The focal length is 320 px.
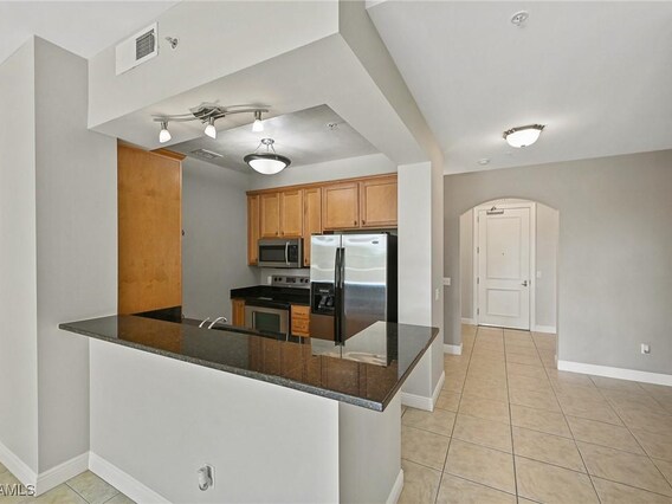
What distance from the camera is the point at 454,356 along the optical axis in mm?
4527

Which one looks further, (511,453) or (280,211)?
(280,211)

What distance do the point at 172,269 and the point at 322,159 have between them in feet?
7.56

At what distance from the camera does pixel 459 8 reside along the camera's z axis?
1.45 m

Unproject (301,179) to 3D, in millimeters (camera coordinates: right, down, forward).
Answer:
(-497, -1031, 4469)

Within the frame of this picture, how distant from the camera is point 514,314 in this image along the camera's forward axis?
6128mm

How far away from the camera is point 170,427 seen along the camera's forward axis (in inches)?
65.6

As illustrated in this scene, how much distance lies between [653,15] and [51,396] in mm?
3823

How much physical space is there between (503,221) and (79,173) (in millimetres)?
6492

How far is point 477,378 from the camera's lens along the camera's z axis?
12.3ft

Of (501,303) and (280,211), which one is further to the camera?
(501,303)

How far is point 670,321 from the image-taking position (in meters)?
3.55

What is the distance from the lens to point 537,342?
5216mm

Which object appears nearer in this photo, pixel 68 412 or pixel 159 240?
pixel 68 412

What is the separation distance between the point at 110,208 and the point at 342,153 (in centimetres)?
252

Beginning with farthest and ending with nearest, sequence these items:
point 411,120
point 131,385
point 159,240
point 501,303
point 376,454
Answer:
point 501,303 → point 159,240 → point 411,120 → point 131,385 → point 376,454

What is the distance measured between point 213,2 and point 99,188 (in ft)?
4.81

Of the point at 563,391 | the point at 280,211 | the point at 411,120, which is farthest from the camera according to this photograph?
the point at 280,211

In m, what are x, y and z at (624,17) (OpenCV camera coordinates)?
(1.37, -1.12, 1.53)

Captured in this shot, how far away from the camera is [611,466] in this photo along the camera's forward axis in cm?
223

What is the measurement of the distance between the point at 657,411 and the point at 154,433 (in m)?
4.21

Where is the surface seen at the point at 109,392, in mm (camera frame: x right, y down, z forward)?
(-1428, 883, 1968)

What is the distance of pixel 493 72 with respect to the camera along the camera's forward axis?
78.1 inches
